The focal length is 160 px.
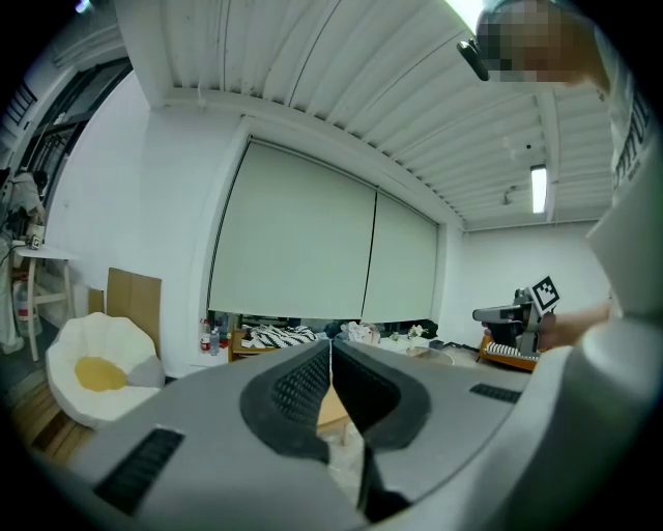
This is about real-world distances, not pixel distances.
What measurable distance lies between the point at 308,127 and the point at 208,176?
1127 millimetres

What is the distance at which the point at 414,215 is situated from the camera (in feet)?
8.331

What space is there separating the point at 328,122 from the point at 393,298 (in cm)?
250.7

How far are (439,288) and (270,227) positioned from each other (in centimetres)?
311.7

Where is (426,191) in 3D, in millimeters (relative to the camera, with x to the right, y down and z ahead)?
(1604, -1254, 2292)

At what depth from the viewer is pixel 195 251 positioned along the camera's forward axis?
3.404ft

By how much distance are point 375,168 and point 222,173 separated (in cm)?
176.7

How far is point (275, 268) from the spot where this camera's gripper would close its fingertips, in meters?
1.543

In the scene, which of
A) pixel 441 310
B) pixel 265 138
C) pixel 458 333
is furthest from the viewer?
pixel 458 333

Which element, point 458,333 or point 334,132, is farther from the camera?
point 458,333

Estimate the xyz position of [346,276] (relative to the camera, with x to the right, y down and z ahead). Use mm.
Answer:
(178, 141, 1905)

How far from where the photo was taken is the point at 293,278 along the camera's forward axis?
162.2 centimetres

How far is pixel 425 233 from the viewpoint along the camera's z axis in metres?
2.680

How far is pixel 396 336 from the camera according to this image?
7.520 feet

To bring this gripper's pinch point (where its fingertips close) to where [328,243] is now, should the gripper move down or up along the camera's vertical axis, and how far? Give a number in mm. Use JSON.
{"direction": "up", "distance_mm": 306}

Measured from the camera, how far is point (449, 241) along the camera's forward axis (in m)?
2.770

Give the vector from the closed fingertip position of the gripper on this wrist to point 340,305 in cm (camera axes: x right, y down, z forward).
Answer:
(9.3, 44.1, 176.0)

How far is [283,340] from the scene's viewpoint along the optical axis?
1.068 meters

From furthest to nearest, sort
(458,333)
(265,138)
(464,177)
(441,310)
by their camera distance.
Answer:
(458,333) > (441,310) > (464,177) > (265,138)

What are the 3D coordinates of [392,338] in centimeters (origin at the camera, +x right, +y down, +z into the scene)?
(96.7, 118.8, 229.8)

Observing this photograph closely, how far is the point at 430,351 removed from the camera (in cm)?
203.1

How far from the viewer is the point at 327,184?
5.878ft

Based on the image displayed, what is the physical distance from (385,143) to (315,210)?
1.269m

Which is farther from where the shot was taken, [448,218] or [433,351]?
[448,218]

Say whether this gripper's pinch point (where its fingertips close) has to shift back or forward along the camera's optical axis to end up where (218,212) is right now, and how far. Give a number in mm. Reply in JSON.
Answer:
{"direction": "forward", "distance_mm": 1063}

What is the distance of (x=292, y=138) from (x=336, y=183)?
0.738 m

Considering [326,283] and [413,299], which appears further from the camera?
[413,299]
